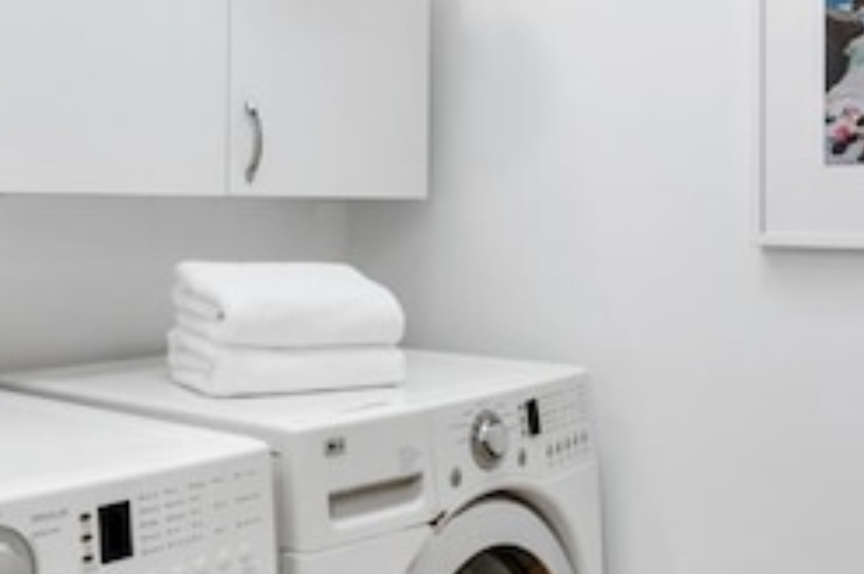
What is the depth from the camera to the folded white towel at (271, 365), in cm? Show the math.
Opposite edges: (166, 359), (405, 378)
Real span across the view ≈ 36.7 cm
Span in pixels = √((405 − 166)² + (378 − 359)²) = 240 px
Focal length ≈ 1110 px
Distance from the camera = focal length × real span ÷ span in pixels = 1110 × 36.7 ÷ 240 = 169.7 cm
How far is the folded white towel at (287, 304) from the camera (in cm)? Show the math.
Opposite edges: (173, 304), (402, 306)
Real span across the view ≈ 35.5 cm
Span in pixels = √((402 − 173)² + (306 − 304)²) = 229 px
Distance from the camera = focal length × real span ÷ span in pixels = 1110 × 35.5 ÷ 229 = 172.1 cm
